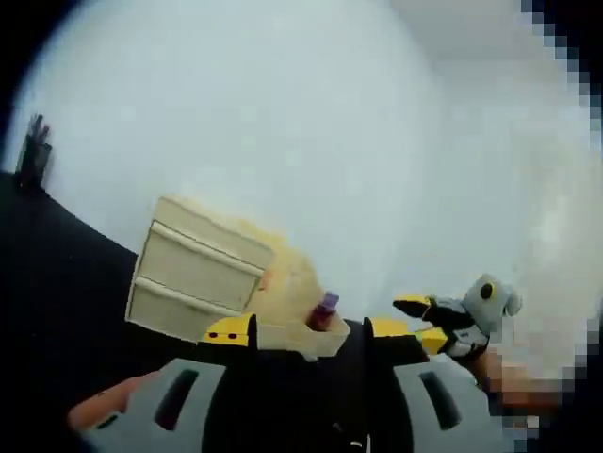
Pixel (450,230) appears at a camera distance of 573 mm.
Of pixel (387,236) and pixel (273,262), the one in front from the camera's view is pixel (273,262).
Measured from the camera, pixel (312,249) is 517 mm away.
Between pixel (411,71) and pixel (357,340), the one more in the foreground is pixel (357,340).
Between pixel (273,262) and pixel (387,236), the distance is 504 mm.
